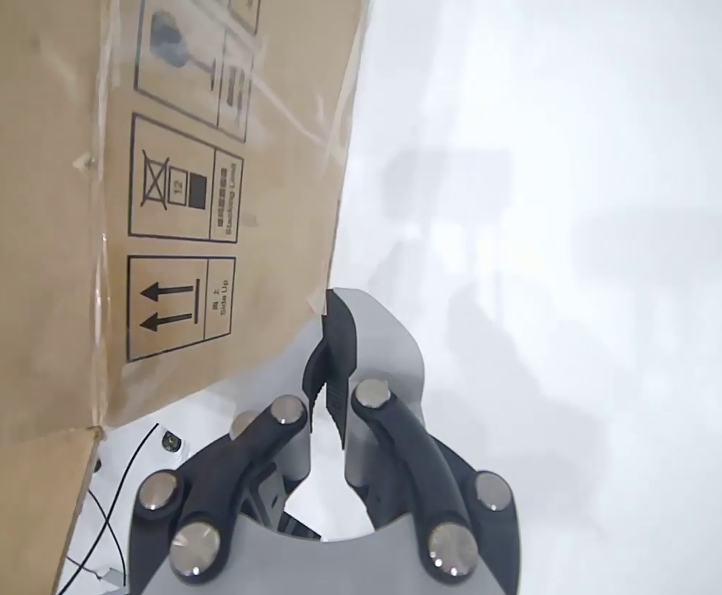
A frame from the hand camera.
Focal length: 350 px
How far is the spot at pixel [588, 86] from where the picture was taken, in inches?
Roughly 7.0 in from the viewpoint.
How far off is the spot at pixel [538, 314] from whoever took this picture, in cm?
Around 20.2 cm.
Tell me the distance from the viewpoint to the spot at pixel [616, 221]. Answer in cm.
Estimated at 18.3 cm.
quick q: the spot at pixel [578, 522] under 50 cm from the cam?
yes
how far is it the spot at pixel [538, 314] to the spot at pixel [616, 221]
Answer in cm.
Roughly 6.3 cm in a straight line.
